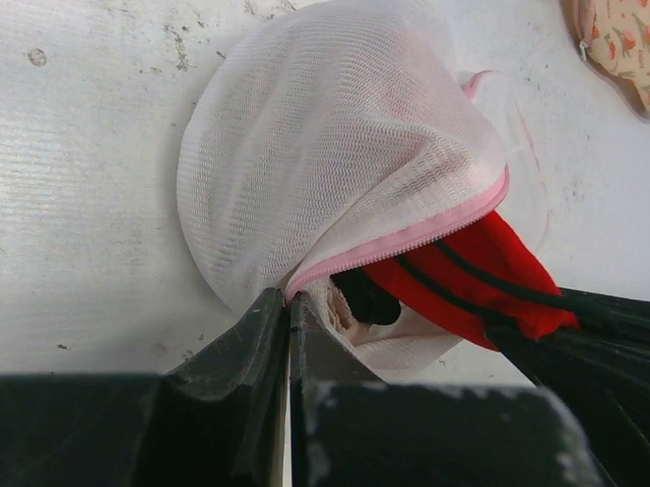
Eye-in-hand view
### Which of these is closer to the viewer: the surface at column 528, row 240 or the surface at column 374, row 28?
The surface at column 374, row 28.

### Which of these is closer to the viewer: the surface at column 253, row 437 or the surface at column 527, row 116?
The surface at column 253, row 437.

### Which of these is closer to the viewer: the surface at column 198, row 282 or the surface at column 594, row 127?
The surface at column 198, row 282.

